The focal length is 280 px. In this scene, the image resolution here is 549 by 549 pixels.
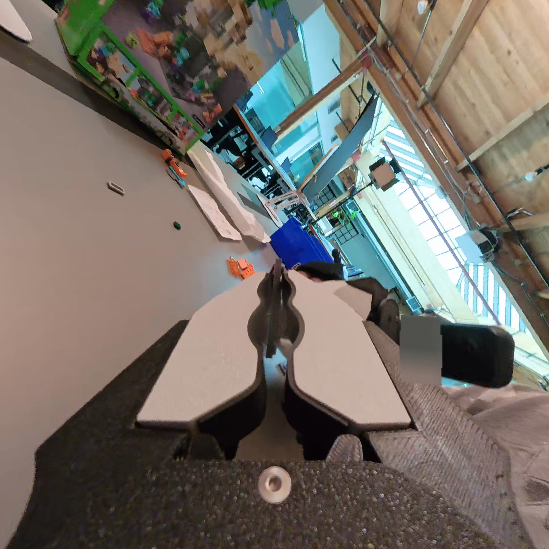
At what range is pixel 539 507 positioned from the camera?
21.5 centimetres

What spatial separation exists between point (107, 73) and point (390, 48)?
592.2 centimetres

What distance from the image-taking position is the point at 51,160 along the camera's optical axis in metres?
0.222

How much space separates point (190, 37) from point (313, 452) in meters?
0.536

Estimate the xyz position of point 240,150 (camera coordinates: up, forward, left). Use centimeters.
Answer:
(154.2, 363.1, 42.1)

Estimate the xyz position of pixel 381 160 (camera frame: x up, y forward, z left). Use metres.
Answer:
(1.237, 3.110, -1.185)

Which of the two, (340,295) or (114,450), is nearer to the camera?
(114,450)

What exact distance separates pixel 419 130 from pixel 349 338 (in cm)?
581.2

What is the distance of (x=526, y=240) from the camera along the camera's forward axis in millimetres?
4169

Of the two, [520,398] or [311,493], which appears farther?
[520,398]

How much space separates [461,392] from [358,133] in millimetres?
1111

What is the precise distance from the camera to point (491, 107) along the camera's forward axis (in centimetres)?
366.7

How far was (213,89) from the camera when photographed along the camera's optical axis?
1.498 feet

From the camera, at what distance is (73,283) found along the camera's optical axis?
0.172 metres

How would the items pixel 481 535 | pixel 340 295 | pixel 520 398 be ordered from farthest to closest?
pixel 520 398
pixel 340 295
pixel 481 535

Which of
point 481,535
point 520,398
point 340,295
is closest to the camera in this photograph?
point 481,535

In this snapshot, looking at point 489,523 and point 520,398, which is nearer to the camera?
point 489,523

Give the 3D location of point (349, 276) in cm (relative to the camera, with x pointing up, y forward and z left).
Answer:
(-5.5, 465.3, -128.9)

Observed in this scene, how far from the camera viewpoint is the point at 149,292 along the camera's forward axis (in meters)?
0.226

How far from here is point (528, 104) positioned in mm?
3193

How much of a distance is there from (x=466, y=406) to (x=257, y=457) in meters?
0.306

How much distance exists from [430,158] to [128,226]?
18.430ft

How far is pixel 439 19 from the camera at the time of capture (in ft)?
12.111
